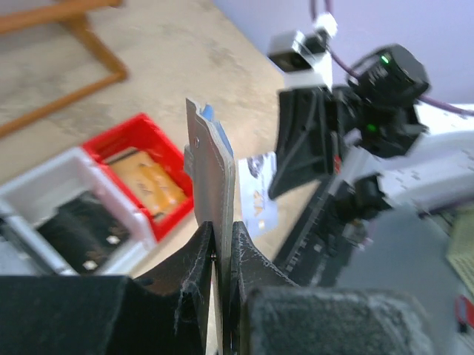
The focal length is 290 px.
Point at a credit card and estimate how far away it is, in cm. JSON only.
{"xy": [257, 169], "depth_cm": 29.5}
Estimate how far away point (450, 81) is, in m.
0.678
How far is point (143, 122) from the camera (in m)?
0.478
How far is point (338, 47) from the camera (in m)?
0.764
